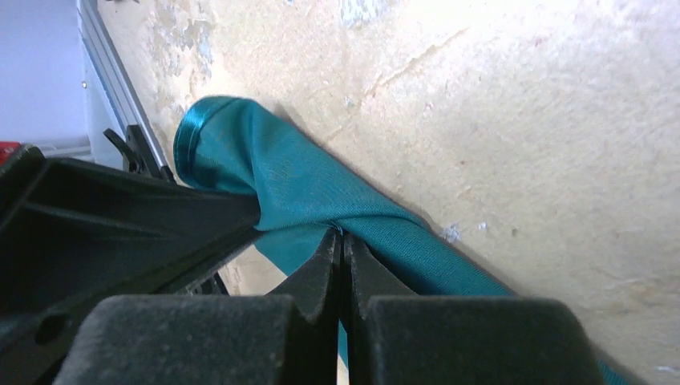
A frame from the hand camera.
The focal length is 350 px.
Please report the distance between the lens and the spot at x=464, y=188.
I'd say 4.4 in.
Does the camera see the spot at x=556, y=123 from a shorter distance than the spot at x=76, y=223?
yes
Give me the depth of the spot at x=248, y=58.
Somewhere near 7.3 in.
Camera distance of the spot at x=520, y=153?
Approximately 3.8 in.
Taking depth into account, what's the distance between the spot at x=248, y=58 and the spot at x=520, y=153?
5.8 in or so.
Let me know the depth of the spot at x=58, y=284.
The camera is 4.3 in from the spot at x=58, y=284.
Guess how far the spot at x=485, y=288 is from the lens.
4.3 in from the camera.
